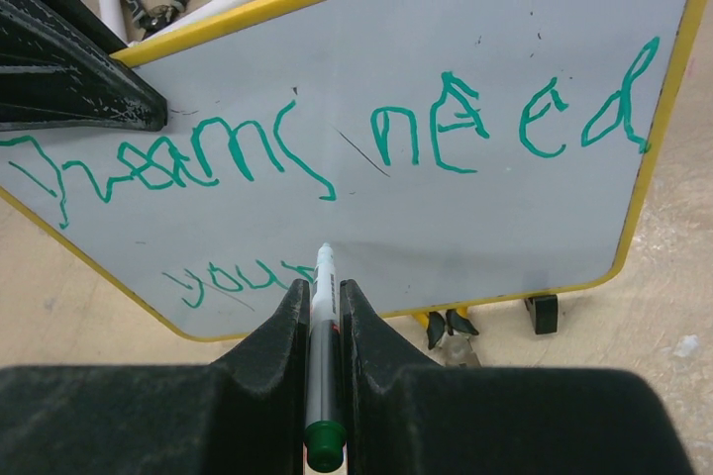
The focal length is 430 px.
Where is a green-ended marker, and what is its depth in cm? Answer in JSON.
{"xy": [324, 427], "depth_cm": 8.4}
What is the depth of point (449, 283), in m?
0.238
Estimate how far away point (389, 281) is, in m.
0.244
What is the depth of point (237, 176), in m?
0.197
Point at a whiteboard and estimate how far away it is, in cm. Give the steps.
Location: (417, 133)
Endpoints: (14, 203), (653, 119)
Apparent span = √((653 - 14)² + (203 - 119)²) = 644 px
True span ≈ 28.0 cm
Depth = focal length × true span / apparent span = 430 × 28.0 / 644 = 18.7 cm
